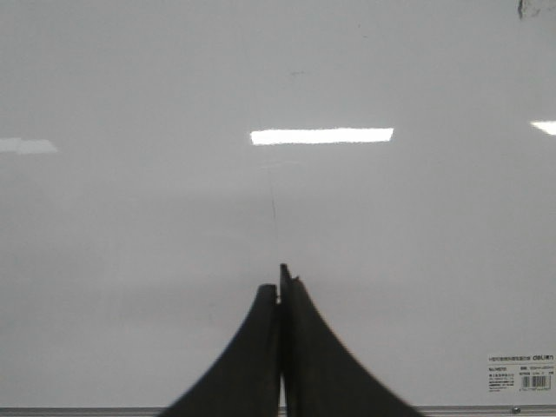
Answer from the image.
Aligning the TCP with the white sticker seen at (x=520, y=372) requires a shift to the right.
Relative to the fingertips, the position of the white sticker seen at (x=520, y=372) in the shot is lower.
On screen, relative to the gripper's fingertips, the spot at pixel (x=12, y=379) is lower.
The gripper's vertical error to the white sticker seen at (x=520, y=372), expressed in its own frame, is 15.5 centimeters down.
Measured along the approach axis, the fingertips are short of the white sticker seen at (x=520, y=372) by 15.0 centimeters.
